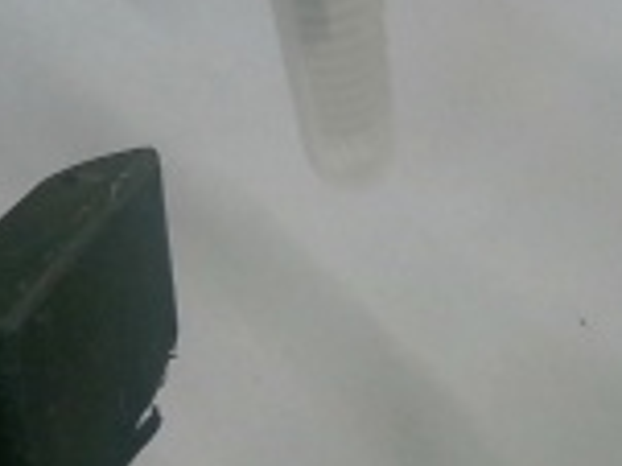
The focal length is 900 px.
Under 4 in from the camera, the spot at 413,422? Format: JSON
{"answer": false}
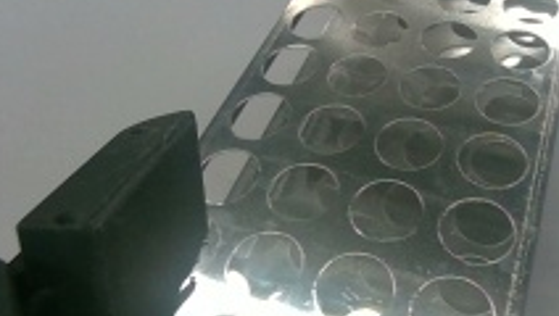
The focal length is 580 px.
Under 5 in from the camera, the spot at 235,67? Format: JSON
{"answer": false}
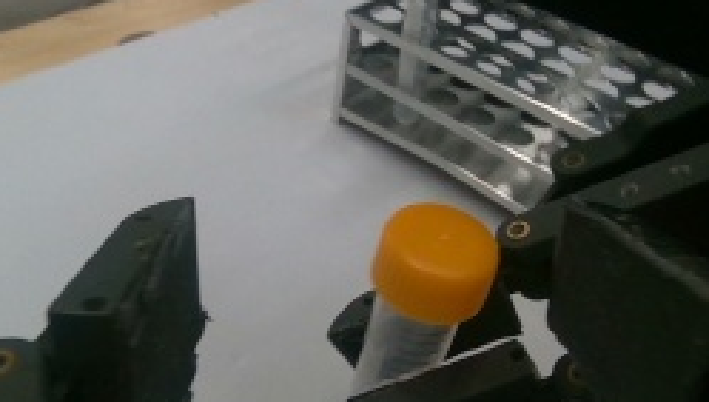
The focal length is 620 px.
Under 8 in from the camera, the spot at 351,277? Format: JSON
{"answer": false}
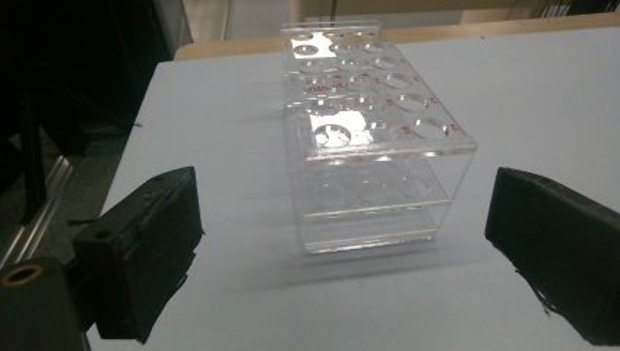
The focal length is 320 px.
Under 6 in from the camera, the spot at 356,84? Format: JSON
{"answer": false}
